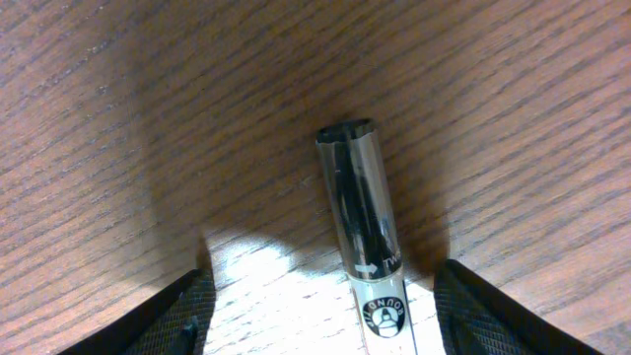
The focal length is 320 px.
the spot at pixel [169, 19] distance to camera: 74 mm
distance the spot at pixel [447, 160] to the spot at pixel [25, 172]: 113 mm
lens-to-spot at pixel [25, 172] distance: 85 mm
distance camera to the spot at pixel [33, 282]: 95 mm
direct distance the spot at pixel [252, 319]–the spot at pixel [169, 19]: 87 mm
